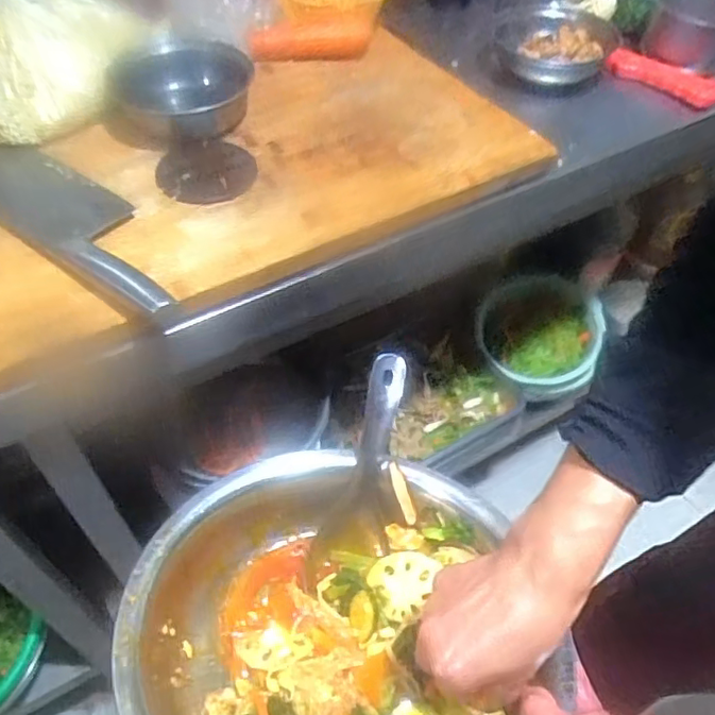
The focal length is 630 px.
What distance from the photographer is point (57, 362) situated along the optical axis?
0.451 meters

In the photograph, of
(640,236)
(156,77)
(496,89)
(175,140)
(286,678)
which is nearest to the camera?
(286,678)

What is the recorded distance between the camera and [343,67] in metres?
0.726

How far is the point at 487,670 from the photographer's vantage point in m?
0.341

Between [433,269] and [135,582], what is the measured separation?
41.4cm

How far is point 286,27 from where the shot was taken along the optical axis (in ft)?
2.364

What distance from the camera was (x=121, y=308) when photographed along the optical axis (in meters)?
0.461

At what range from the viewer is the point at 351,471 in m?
0.509

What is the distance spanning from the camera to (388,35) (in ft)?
2.528

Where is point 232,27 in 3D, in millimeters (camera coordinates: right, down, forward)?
(-140, -364, 710)

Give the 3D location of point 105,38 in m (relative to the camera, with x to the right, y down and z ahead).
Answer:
(-0.268, -0.338, 0.673)

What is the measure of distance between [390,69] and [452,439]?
22.74 inches

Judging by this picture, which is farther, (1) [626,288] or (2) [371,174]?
(1) [626,288]

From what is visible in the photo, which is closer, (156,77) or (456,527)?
(456,527)

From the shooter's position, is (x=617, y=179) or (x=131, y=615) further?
(x=617, y=179)

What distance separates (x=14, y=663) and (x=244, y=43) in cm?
81.0

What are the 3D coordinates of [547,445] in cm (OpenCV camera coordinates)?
(41.0, 19.3, 137.4)

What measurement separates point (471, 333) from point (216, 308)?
32.16 inches

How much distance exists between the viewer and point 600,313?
1215 mm

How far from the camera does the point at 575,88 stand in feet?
2.466

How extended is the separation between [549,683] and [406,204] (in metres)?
0.392

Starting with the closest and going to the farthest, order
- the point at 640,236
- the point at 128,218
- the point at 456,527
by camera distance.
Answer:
the point at 456,527 < the point at 128,218 < the point at 640,236

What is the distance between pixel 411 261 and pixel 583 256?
2.473 ft
